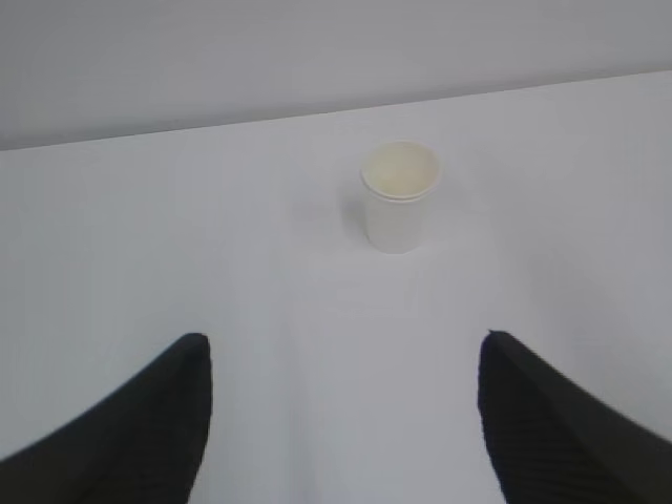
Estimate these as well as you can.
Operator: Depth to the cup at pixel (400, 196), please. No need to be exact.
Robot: 421 millimetres.
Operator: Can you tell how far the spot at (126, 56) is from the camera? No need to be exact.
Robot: 570 millimetres.
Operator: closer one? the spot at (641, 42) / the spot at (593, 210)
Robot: The spot at (593, 210).
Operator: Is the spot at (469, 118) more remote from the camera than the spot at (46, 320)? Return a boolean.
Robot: True
